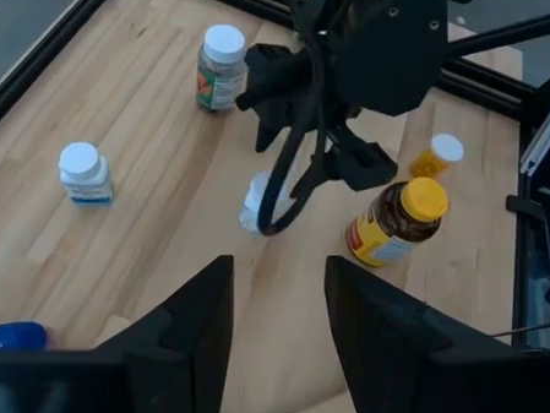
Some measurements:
Does the width of the white cap located at (223,45) exceed 3.1 cm?
=> Yes.
Compared to the small bottle located at (444,153), does the white bottle located at (83,172) lie to the left or the right in this wrist-camera image?
=> Left.
To get to the white cap located at (223,45), must the small bottle located at (444,153) move right or left in the picture?
=> Left.
To bring the white cap located at (223,45) over to the white bottle located at (83,172), does the robot need to move it down or up in the image?
=> Down.
If the robot picked up the small bottle located at (444,153), which way would it have to carry it in the image to reach the white cap located at (223,45), down or up?
=> Up.
